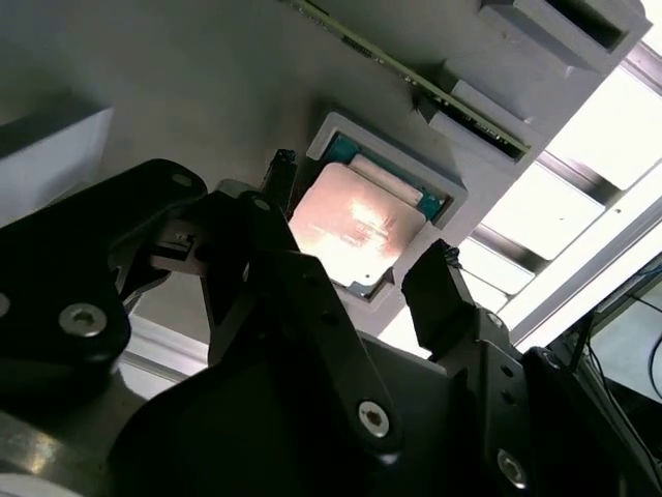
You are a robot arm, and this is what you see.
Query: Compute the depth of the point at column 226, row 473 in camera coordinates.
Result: Approximately 5.4cm.
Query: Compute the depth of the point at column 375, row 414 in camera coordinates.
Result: Approximately 6.5cm.
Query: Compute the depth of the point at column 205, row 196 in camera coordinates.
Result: Approximately 10.5cm.
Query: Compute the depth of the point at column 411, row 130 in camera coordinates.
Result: Approximately 14.5cm.
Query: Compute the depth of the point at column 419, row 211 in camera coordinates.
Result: Approximately 14.7cm.
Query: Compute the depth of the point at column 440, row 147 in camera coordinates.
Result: Approximately 14.8cm.
